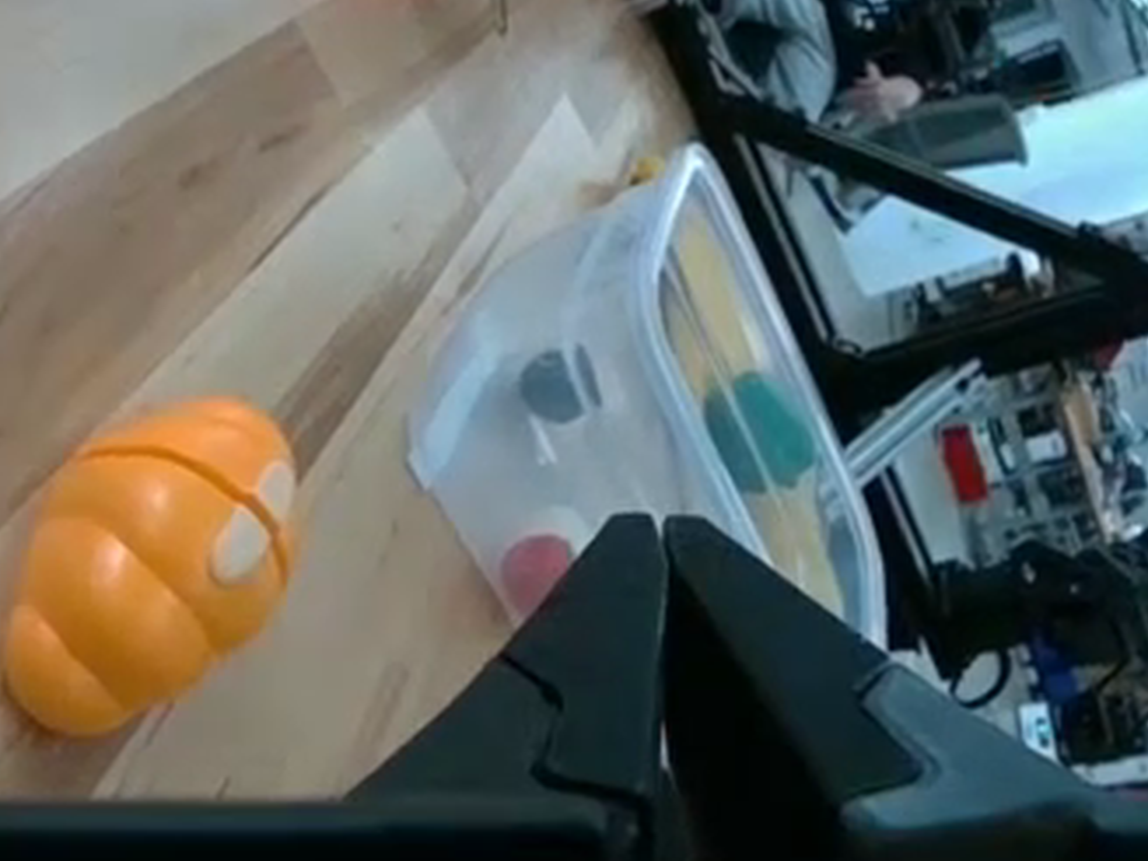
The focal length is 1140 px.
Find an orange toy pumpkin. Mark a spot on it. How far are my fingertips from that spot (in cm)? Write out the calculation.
Where the fingertips would meet: pixel (679, 575), depth: about 11.0 cm
Orange toy pumpkin: pixel (159, 561), depth: about 18.7 cm
Ahead = object depth - fingertip depth = 18.7 - 11.0 = 7.7 cm
Right of the fingertips: about -7.9 cm
Down from the fingertips: about 1.1 cm
Distance = sqrt(ahead^2 + right^2 + down^2) = sqrt(7.7^2 + (-7.9)^2 + 1.1^2) = 11.1 cm
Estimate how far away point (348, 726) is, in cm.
25.8
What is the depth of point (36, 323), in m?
0.211
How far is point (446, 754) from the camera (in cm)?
6.1
